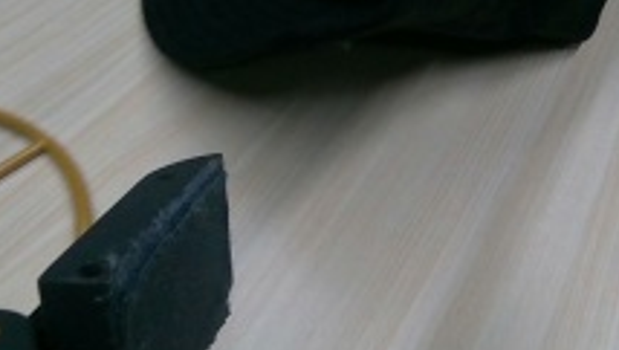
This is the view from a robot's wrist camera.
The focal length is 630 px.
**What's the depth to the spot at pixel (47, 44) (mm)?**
Looks like 284 millimeters.

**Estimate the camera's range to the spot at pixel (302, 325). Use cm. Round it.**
The camera is 19 centimeters from the spot at pixel (302, 325).

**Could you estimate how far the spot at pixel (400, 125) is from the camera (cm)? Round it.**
Maybe 24 centimeters.

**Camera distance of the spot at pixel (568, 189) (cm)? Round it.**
22 centimeters.

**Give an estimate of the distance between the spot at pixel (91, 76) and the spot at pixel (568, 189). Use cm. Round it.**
The distance is about 20 centimeters.

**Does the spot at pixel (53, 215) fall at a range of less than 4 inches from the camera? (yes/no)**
No

